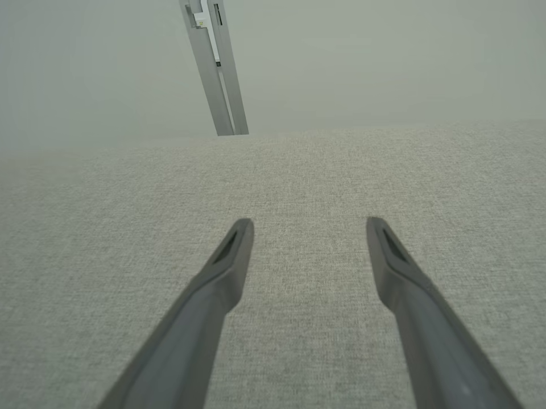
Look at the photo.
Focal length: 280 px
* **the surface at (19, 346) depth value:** 0.15 m.
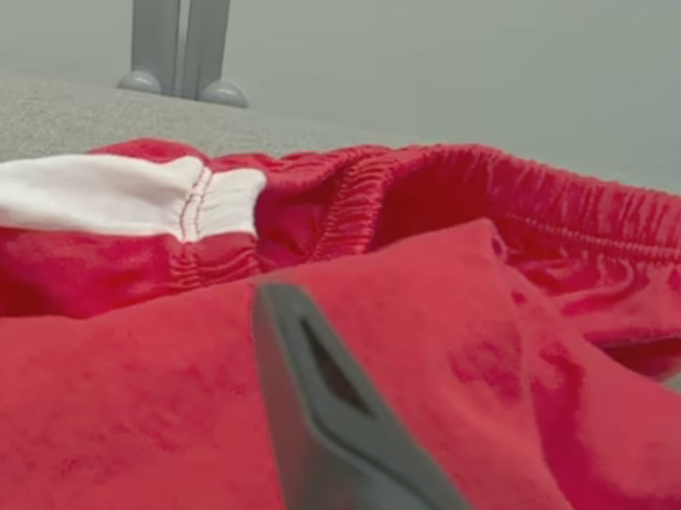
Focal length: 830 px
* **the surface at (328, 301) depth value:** 0.15 m.
